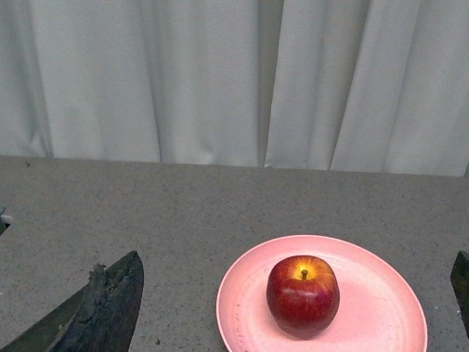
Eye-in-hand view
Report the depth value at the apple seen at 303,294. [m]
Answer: 0.363 metres
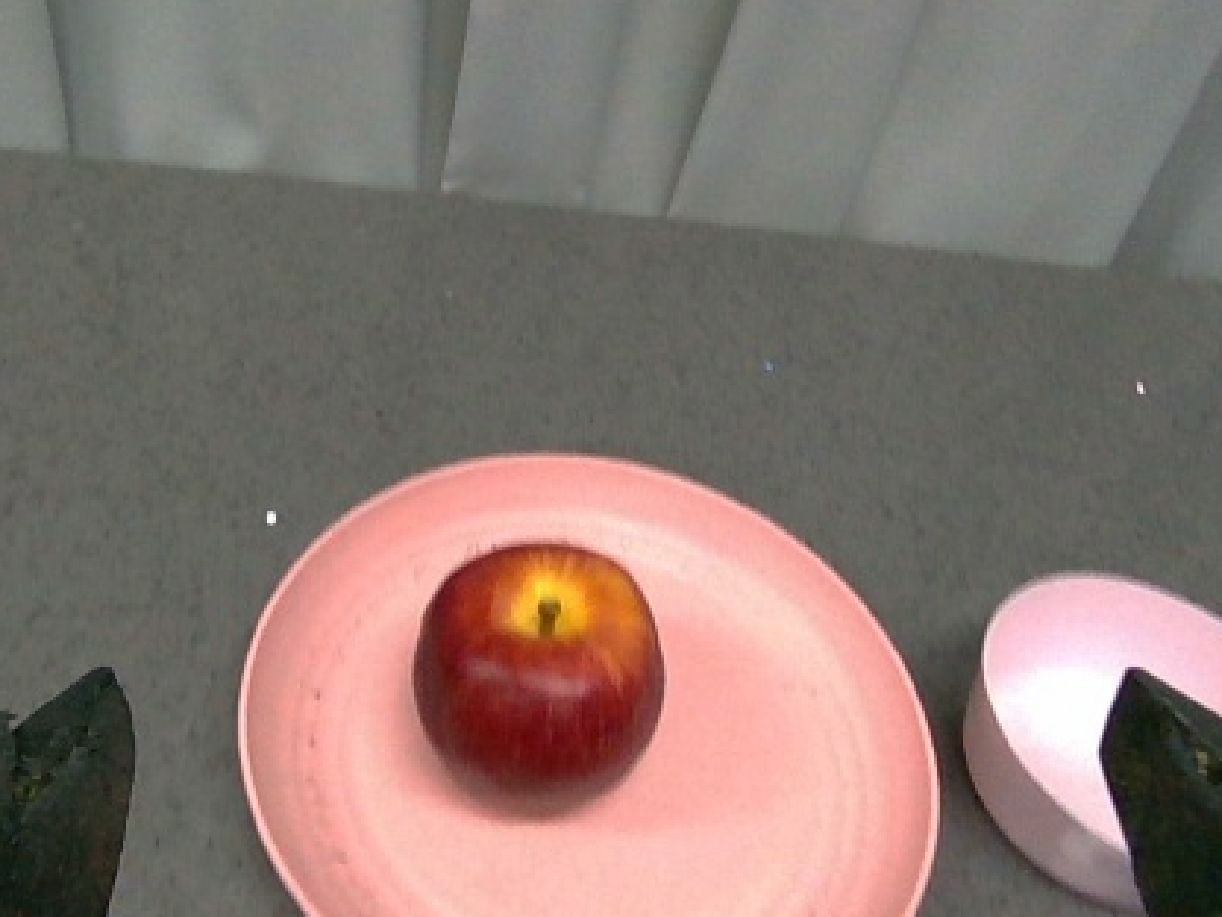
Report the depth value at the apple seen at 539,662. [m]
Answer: 0.335 metres
